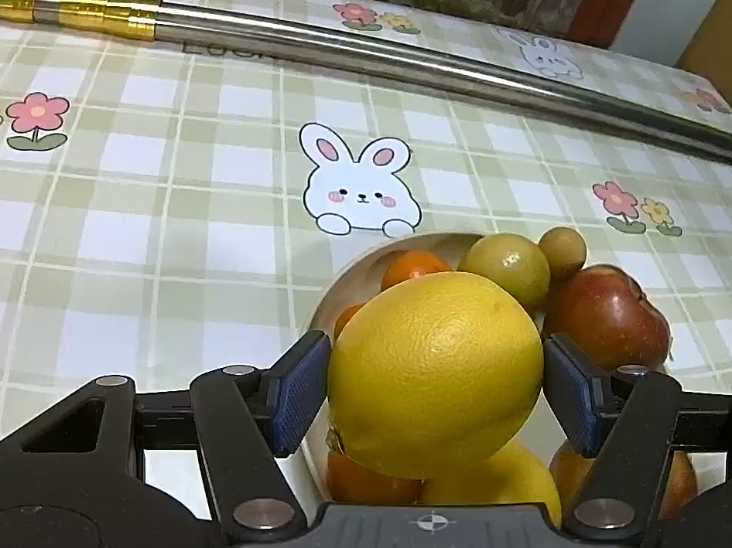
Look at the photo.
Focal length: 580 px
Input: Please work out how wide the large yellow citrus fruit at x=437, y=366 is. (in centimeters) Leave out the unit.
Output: 5.2
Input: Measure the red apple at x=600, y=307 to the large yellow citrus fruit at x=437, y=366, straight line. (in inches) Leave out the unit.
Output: 6.1
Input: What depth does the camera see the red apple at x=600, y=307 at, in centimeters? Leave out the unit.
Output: 25.6
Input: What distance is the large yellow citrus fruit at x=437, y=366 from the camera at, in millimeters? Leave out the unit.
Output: 122
